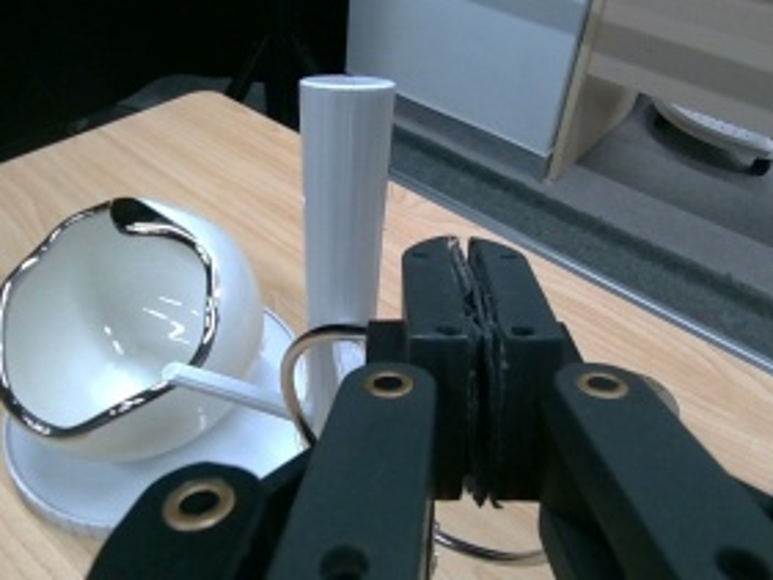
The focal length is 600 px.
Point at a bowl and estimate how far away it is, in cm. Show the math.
Position in the image: (130, 298)
Edges: (38, 249), (218, 419)
Size in pixels = sqrt((218 - 38)^2 + (419 - 249)^2) = 248 px
Real size ≈ 13.4 cm
Depth = focal length * real size / size in pixels = 600 * 13.4 / 248 = 32.4 cm
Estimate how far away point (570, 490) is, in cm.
6.9
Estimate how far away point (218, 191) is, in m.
0.53
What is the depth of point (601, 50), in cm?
144.2
